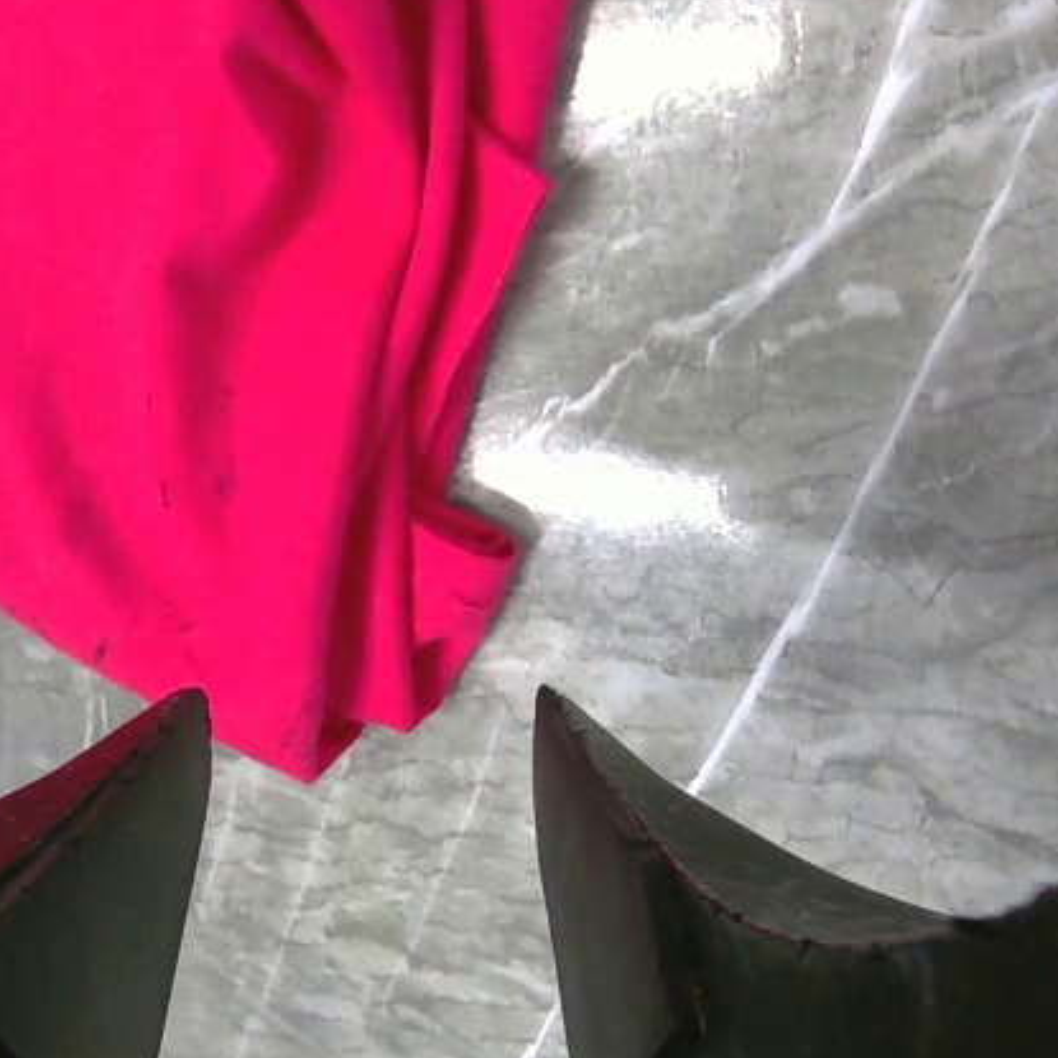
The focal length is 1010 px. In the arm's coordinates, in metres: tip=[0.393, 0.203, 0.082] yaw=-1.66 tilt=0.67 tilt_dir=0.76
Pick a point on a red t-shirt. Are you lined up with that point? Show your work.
Red t-shirt: pixel (95, 289)
Going straight down, the gripper lands at: (551, 557)
Gap right in the image ≈ -0.083 m
Gap up in the image ≈ 0.051 m
Image right, in the arm's axes = (cos(yaw), sin(yaw)) = (cos(-1.66), sin(-1.66)) = (-0.089, -0.996)
Image up, in the arm's axes = (-sin(yaw), cos(yaw)) = (0.996, -0.089)
Move = gap right × image right + gap up × image up = -0.083 × (-0.089, -0.996) + 0.051 × (0.996, -0.089) = (0.058, 0.078) m
Target = tip + move = (0.393, 0.203) + (0.058, 0.078) = (0.451, 0.281) m
Length of the move = √(0.058² + 0.078²) = 0.097 m
Lined up (within 0.02 m)? 0.097 ≥ 0.02, so no
